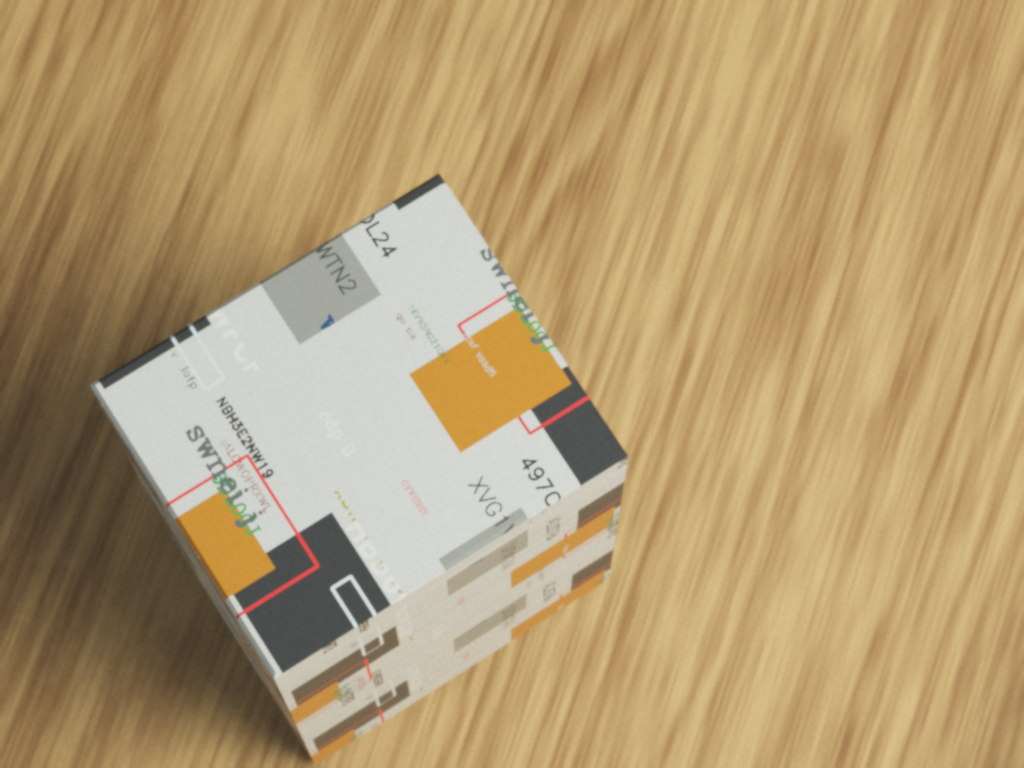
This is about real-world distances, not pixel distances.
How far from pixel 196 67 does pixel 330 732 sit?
173 mm

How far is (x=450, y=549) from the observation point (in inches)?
23.22

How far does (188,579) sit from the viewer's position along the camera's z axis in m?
0.716

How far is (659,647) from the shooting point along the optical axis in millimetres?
712

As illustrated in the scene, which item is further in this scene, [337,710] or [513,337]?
[337,710]

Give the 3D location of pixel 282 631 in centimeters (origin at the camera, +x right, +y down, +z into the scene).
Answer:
(-4.4, 4.7, 58.6)

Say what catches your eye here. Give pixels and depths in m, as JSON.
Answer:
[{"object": "box", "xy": [374, 465], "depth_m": 0.594}]

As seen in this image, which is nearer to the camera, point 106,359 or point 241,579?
point 241,579

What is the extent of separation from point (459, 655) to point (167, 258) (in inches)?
4.91

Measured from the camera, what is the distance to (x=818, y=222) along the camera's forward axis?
0.738m

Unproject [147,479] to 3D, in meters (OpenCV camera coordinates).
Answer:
(-0.072, 0.019, 0.610)

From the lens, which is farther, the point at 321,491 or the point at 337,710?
the point at 337,710

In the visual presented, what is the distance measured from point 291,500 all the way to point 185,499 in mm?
20

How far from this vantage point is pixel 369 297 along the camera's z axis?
60.2cm

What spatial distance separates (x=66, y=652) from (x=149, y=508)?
3.9cm

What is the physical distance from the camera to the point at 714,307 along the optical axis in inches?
28.84

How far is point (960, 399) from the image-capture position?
2.385 ft

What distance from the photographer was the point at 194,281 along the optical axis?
734 millimetres
